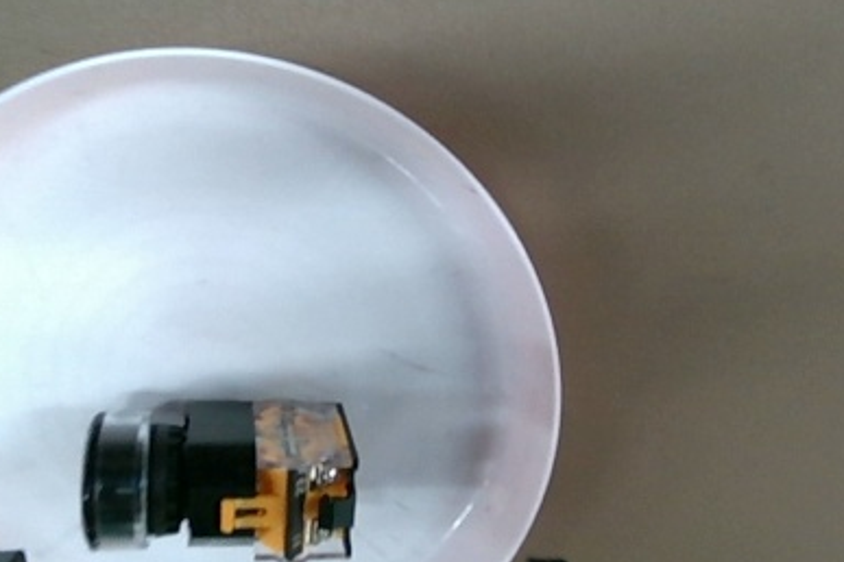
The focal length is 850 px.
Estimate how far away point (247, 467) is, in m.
0.20
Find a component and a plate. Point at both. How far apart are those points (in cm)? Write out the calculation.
Component: at (258, 473), depth ≈ 20.5 cm
Plate: at (147, 229), depth ≈ 22.3 cm
Offset in the image plane ≈ 6.8 cm
Depth offset = 22.3 - 20.5 = 1.8 cm
Distance = sqrt(offset in the image plane^2 + depth offset^2) = sqrt(6.8^2 + 1.8^2) = 7.0 cm
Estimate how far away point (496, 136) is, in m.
0.22
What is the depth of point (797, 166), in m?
0.22
